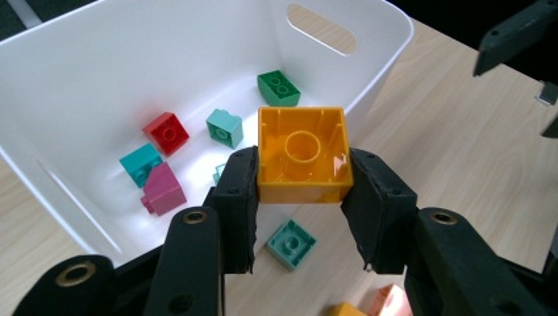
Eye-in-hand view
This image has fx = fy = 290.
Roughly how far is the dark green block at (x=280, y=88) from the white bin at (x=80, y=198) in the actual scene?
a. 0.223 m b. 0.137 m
a.
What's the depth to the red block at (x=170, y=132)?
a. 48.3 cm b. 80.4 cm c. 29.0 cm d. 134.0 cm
c.
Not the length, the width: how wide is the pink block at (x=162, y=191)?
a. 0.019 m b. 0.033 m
b.
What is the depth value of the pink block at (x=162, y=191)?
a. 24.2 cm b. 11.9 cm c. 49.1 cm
a.
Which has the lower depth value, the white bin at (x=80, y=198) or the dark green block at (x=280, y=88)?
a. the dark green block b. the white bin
b.
